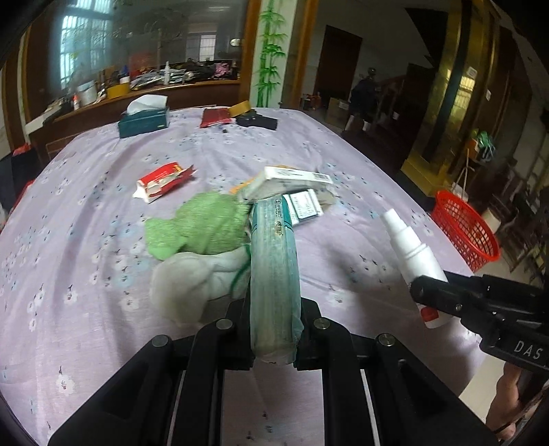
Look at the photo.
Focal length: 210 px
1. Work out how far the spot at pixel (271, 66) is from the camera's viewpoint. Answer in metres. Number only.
0.843
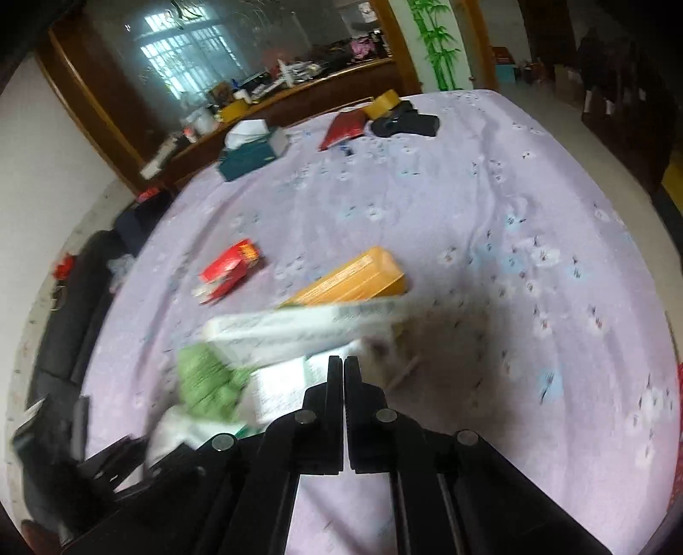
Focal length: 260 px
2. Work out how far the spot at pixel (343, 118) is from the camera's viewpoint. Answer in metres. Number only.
0.446
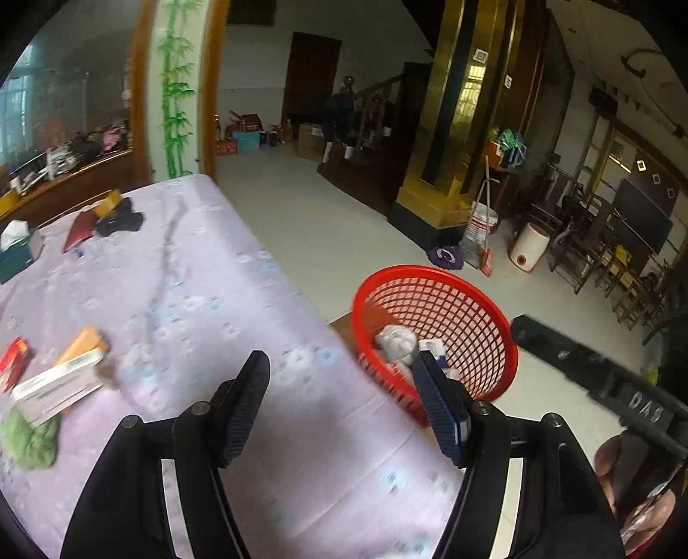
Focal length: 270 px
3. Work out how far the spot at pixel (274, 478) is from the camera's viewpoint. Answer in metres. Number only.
0.161
